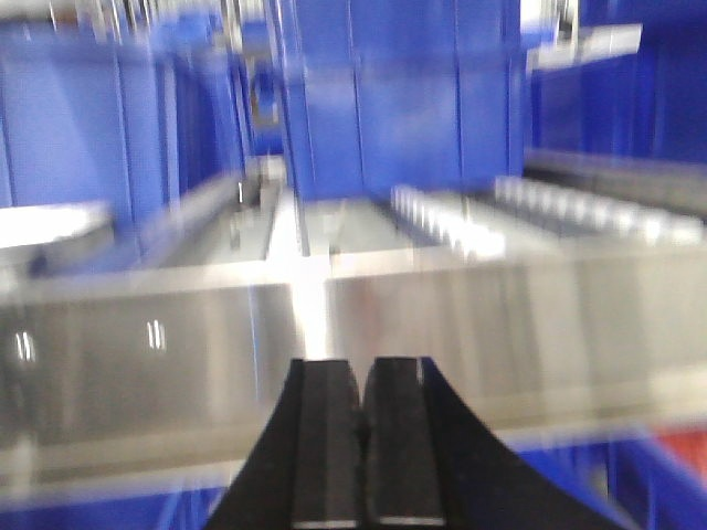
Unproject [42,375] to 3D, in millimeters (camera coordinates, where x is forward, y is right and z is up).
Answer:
(246, -138, -57)

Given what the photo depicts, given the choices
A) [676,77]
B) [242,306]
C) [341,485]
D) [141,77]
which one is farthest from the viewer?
[676,77]

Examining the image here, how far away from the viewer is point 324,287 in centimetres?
25.8

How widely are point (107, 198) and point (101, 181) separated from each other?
1.7cm

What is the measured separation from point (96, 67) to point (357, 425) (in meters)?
0.510

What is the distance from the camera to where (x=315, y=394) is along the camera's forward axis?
103 millimetres

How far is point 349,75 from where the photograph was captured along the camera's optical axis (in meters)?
0.698

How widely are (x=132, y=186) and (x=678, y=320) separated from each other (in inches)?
18.12

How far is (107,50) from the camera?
50.0cm

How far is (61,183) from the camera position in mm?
515

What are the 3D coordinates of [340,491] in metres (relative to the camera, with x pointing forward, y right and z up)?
(0.077, -0.002, -0.034)

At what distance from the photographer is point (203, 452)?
0.864 feet

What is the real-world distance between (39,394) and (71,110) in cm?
34.0

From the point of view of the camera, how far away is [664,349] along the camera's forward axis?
0.283 m

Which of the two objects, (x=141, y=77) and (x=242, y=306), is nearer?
(x=242, y=306)

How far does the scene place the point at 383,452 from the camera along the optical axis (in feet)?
0.282

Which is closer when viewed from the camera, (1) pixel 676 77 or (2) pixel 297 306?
(2) pixel 297 306

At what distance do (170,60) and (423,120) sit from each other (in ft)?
1.065

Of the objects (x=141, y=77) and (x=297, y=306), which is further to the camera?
(x=141, y=77)

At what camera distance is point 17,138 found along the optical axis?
503 millimetres

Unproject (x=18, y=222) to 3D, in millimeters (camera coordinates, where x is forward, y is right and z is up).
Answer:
(443, -267, 20)

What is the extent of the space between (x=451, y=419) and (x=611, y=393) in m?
0.227

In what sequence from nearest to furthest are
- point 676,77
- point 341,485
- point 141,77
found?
point 341,485, point 141,77, point 676,77
